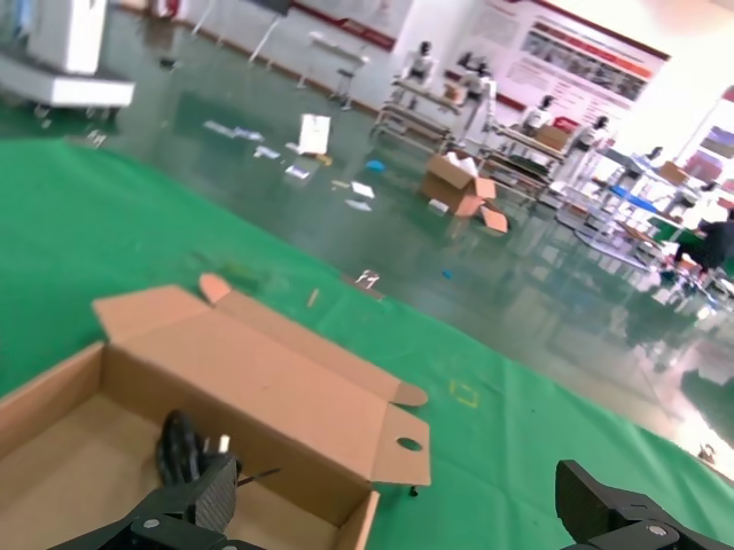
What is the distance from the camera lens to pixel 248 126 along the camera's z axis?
13.821 feet

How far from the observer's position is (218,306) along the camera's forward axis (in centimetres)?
52.5

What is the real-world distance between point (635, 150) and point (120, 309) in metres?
7.427

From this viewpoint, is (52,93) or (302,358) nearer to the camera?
(302,358)

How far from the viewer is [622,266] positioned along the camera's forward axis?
19.057ft

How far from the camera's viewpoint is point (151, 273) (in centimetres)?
53.4

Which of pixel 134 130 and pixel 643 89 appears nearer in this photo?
pixel 134 130

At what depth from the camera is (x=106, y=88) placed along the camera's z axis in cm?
262.0

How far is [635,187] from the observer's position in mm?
5891

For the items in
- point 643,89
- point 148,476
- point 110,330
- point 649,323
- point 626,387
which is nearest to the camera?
point 148,476

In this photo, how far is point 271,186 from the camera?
3233mm

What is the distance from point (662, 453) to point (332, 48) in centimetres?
707.3

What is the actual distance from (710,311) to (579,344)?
373.7 centimetres

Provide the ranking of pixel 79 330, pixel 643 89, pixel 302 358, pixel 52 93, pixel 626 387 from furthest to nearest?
pixel 643 89, pixel 626 387, pixel 52 93, pixel 302 358, pixel 79 330

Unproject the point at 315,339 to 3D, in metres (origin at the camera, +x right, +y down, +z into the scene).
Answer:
(-0.065, 0.075, 0.548)

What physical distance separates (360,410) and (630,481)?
0.373 metres

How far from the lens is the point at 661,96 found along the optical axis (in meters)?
6.067

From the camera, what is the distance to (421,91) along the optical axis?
6160 mm

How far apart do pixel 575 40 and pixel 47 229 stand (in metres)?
7.114

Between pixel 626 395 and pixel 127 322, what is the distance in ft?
10.240

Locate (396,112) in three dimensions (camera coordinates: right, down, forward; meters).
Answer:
(0.374, -2.313, 6.285)

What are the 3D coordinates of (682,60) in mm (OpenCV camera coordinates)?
(4150, -2886, 5881)

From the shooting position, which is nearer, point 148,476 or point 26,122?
point 148,476
